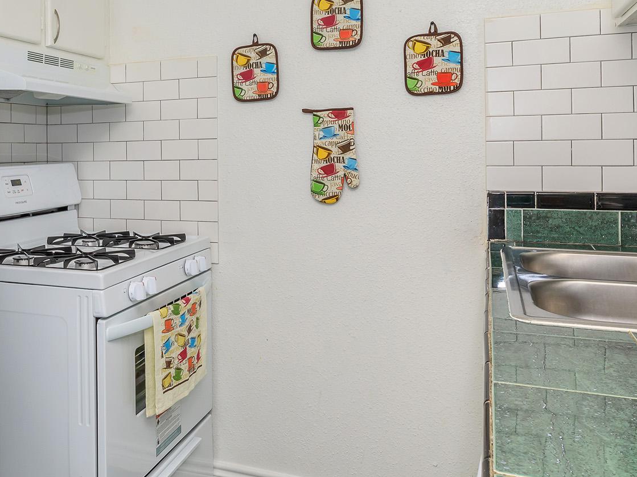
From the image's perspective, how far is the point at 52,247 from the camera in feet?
6.68

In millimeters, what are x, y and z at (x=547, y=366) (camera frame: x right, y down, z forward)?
(338, 191, 1009)

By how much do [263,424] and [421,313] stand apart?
740mm

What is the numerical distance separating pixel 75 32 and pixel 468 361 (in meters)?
1.84

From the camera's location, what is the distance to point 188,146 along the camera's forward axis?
7.72 feet

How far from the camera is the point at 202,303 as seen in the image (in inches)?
85.3

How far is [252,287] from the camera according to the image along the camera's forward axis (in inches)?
92.3

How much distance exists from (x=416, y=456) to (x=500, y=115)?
1.19m

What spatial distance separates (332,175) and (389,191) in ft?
0.66

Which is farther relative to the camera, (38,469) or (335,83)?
(335,83)

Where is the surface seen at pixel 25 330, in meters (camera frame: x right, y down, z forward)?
(-0.82, 0.26, 1.65)

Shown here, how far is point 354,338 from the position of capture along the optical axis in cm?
227

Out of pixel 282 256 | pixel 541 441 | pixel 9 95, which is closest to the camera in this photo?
pixel 541 441

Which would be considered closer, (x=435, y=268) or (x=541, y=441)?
(x=541, y=441)

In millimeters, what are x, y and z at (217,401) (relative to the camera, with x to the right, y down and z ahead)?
(-407, 635, 2426)

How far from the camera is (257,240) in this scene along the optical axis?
232 centimetres

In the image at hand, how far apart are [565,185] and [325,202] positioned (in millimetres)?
769

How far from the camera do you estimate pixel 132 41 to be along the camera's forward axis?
7.85ft

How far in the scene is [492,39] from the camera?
207 centimetres

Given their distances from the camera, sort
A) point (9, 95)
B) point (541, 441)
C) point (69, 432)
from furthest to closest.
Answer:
point (9, 95), point (69, 432), point (541, 441)

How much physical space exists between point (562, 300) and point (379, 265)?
670mm

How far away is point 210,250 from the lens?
2.37m

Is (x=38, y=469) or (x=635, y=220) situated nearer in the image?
(x=38, y=469)
